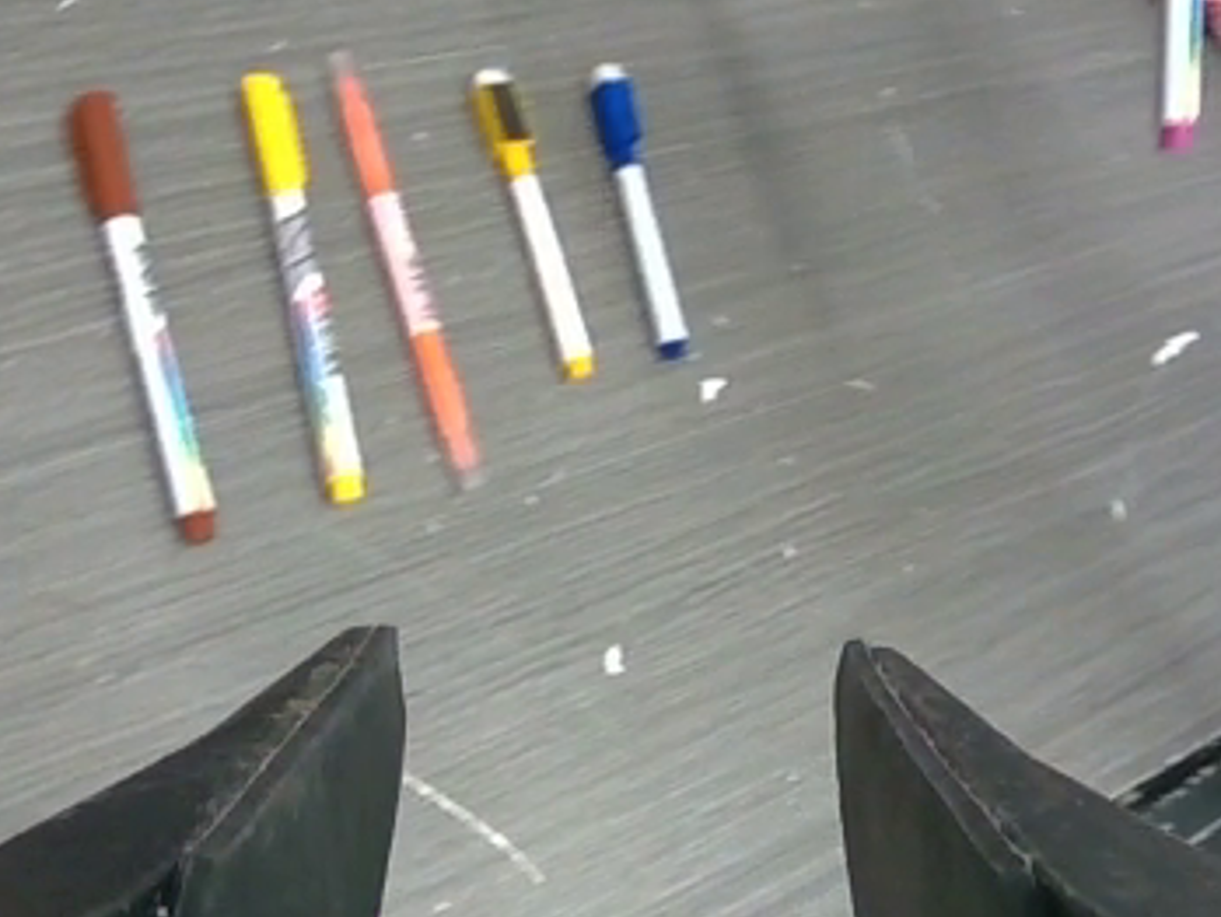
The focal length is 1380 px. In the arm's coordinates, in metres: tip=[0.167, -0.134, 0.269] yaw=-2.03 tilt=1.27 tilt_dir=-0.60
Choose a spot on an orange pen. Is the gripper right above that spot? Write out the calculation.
Orange pen: at (390, 218)
Where the gripper would land: (220, 868)
Gap right in the picture ≈ 0.030 m
Gap up in the picture ≈ 0.204 m
Picture right, in the arm's axes = (cos(yaw), sin(yaw)) = (cos(-2.03), sin(-2.03)) = (-0.443, -0.896)
Picture up, in the arm's axes = (-sin(yaw), cos(yaw)) = (0.896, -0.443)
Move = gap right × picture right + gap up × picture up = 0.030 × (-0.443, -0.896) + 0.204 × (0.896, -0.443) = (0.169, -0.117) m
Goal = tip + move = (0.167, -0.134) + (0.169, -0.117) = (0.336, -0.251) m
Distance to move = √(0.169² + (-0.117)²) = 0.206 m
Lined up (within 0.02 m)? 0.206 ≥ 0.02, so no
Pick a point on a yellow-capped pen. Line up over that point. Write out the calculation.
Yellow-capped pen: at (498, 103)
Where the gripper would land: (220, 868)
Gap right in the picture ≈ 0.061 m
Gap up in the picture ≈ 0.256 m
Picture right, in the arm's axes = (cos(yaw), sin(yaw)) = (cos(-2.03), sin(-2.03)) = (-0.443, -0.896)
Picture up, in the arm's axes = (-sin(yaw), cos(yaw)) = (0.896, -0.443)
Move = gap right × picture right + gap up × picture up = 0.061 × (-0.443, -0.896) + 0.256 × (0.896, -0.443) = (0.202, -0.168) m
Goal = tip + move = (0.167, -0.134) + (0.202, -0.168) = (0.369, -0.302) m
Distance to move = √(0.202² + (-0.168)²) = 0.263 m
Already lined up (within 0.02 m)? 0.263 ≥ 0.02, so no
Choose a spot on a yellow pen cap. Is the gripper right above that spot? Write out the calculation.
Yellow pen cap: at (271, 113)
Where the gripper would land: (220, 868)
Gap right in the picture ≈ -0.012 m (measured in the arm's xy plane; from this camera angle, the point appears right of the landing spot)
Gap up in the picture ≈ 0.230 m
Picture right, in the arm's axes = (cos(yaw), sin(yaw)) = (cos(-2.03), sin(-2.03)) = (-0.443, -0.896)
Picture up, in the arm's axes = (-sin(yaw), cos(yaw)) = (0.896, -0.443)
Move = gap right × picture right + gap up × picture up = -0.012 × (-0.443, -0.896) + 0.230 × (0.896, -0.443) = (0.211, -0.091) m
Goal = tip + move = (0.167, -0.134) + (0.211, -0.091) = (0.378, -0.225) m
Distance to move = √(0.211² + (-0.091)²) = 0.230 m
Lined up (within 0.02 m)? 0.230 ≥ 0.02, so no
